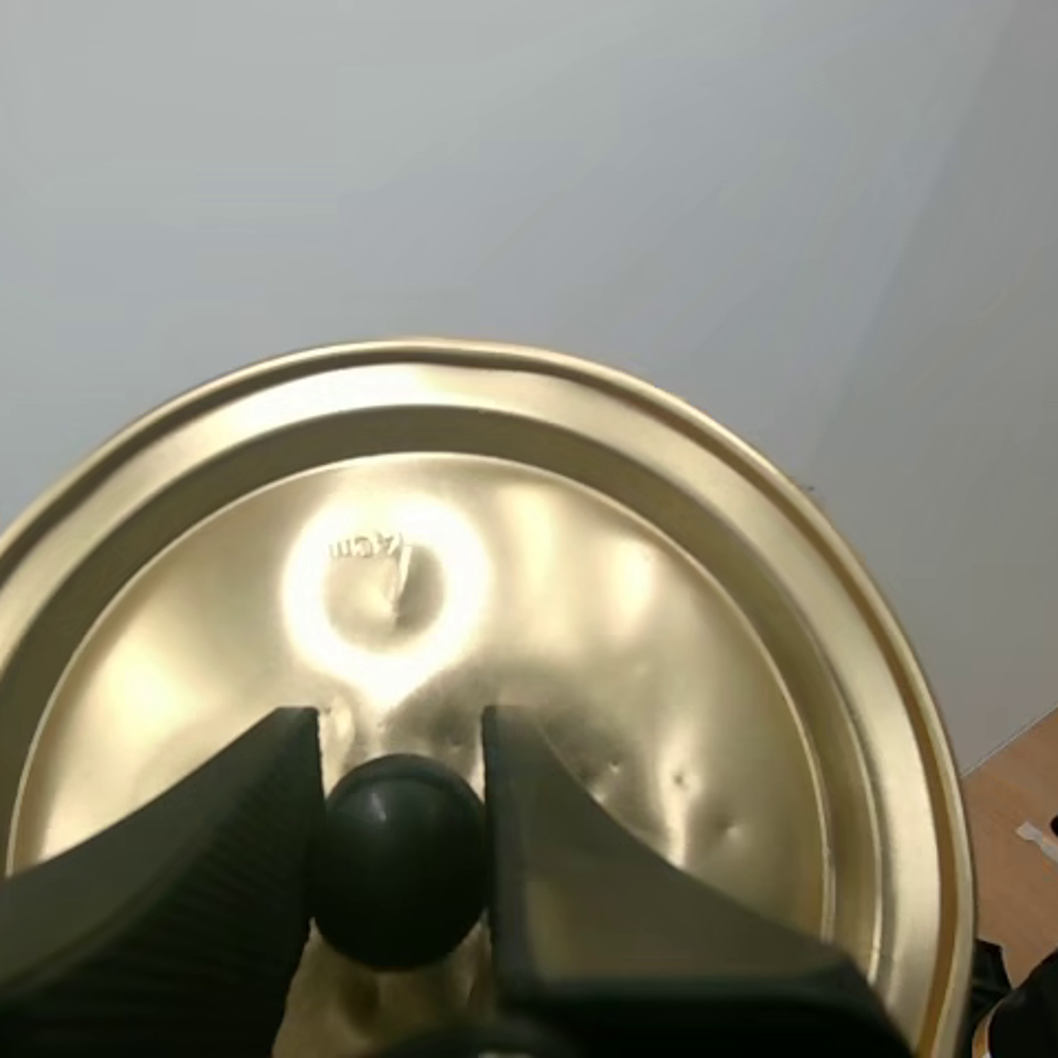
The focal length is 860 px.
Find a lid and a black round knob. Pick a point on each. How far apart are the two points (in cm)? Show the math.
Lid: pixel (397, 538), depth ≈ 14.5 cm
Black round knob: pixel (402, 858), depth ≈ 11.1 cm
Offset across the image ≈ 4.1 cm
Depth offset = 14.5 - 11.1 = 3.4 cm
Distance = sqrt(offset across the image^2 + depth offset^2) = sqrt(4.1^2 + 3.4^2) = 5.3 cm
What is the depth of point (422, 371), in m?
0.145
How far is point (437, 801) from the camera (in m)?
0.115
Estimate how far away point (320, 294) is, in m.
0.400
